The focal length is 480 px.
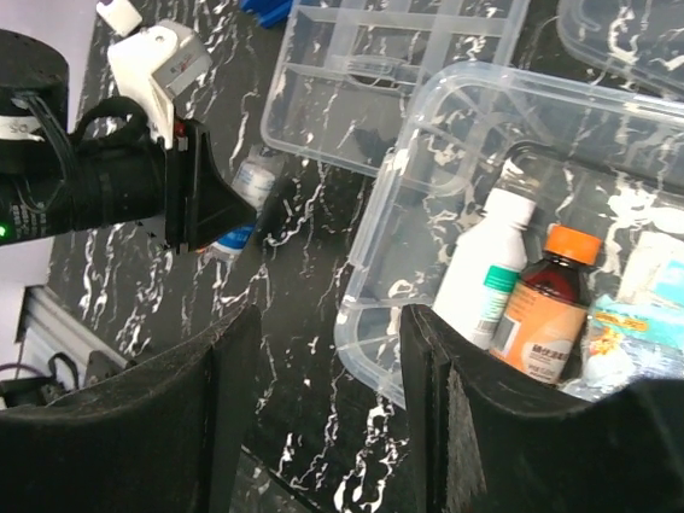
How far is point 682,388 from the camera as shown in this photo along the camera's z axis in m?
0.034

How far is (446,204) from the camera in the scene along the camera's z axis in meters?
0.352

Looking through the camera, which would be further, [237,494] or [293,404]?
[237,494]

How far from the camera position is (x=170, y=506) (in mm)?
72

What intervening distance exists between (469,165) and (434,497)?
0.259 meters

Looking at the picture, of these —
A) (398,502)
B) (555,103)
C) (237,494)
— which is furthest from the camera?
(237,494)

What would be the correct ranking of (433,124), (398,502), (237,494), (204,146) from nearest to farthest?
1. (433,124)
2. (204,146)
3. (398,502)
4. (237,494)

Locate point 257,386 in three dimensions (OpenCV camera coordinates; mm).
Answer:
(-81, 125, 457)

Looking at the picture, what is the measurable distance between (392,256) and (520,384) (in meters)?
0.191

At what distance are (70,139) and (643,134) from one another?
11.73 inches

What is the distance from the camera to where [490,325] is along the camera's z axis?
0.955 ft

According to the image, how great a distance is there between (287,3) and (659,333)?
0.401 metres

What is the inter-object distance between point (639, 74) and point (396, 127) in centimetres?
16.9

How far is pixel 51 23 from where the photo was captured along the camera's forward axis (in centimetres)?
65.1

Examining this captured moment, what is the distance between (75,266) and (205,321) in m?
0.289

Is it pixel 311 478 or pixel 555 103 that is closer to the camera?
pixel 555 103

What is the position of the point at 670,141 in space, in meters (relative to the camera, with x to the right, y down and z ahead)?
(0.140, -0.049, 0.196)

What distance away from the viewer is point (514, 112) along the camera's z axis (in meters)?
0.241

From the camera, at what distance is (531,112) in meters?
0.230

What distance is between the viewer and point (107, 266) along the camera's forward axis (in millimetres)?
619

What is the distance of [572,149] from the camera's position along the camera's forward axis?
0.276 meters

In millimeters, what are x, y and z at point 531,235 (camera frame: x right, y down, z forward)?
(127, -14, 314)

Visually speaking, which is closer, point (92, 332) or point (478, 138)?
point (478, 138)
